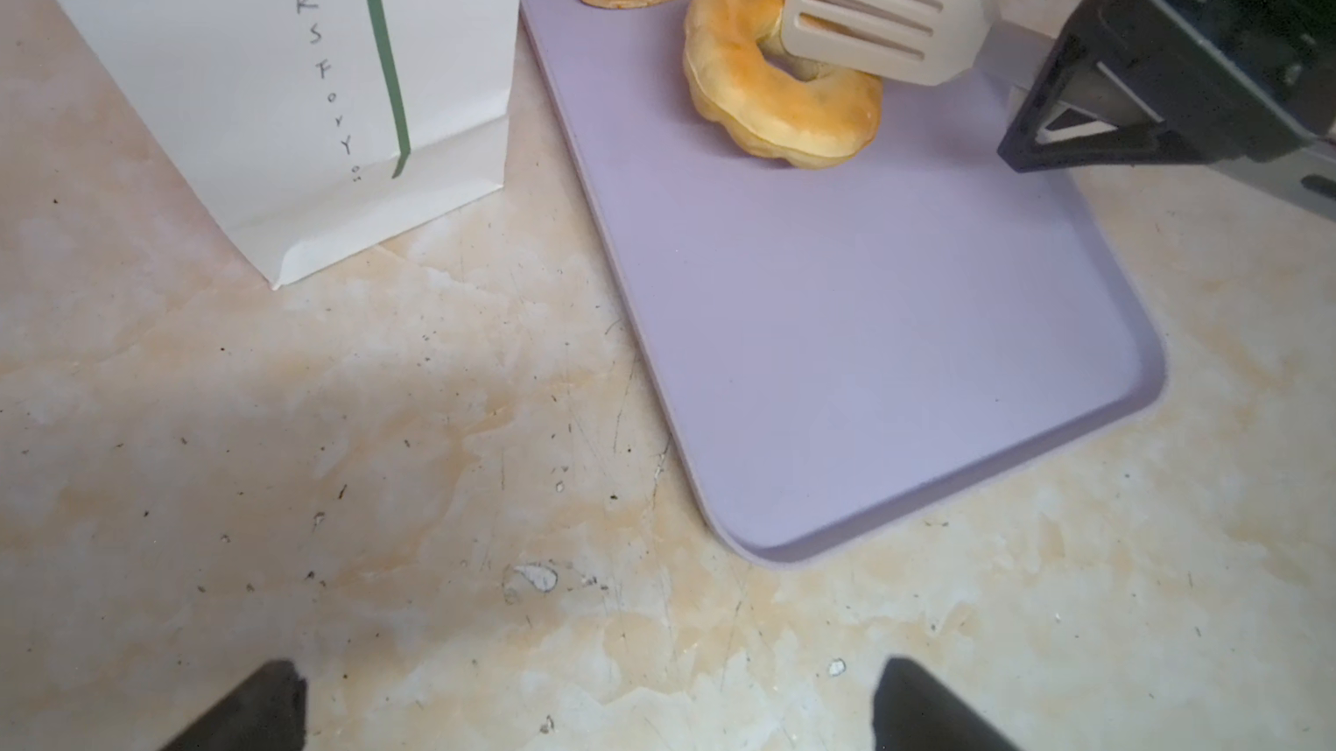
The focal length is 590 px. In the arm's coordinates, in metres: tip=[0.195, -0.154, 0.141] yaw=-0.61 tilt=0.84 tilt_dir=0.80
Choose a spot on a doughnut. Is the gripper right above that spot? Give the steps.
Doughnut: at (781, 123)
Where the gripper would land: (517, 642)
Error right in the picture ≈ 0.107 m
Error up in the picture ≈ 0.199 m
Picture right, in the arm's axes = (cos(yaw), sin(yaw)) = (cos(-0.61), sin(-0.61)) = (0.820, -0.573)
Picture up, in the arm's axes = (-sin(yaw), cos(yaw)) = (0.573, 0.820)
Move = error right · picture right + error up · picture up = 0.107 · (0.820, -0.573) + 0.199 · (0.573, 0.820) = (0.202, 0.102) m
Goal = tip + move = (0.195, -0.154) + (0.202, 0.102) = (0.397, -0.052) m
Length of the move = √(0.202² + 0.102²) = 0.226 m
Lined up (within 0.02 m)? 0.226 ≥ 0.02, so no
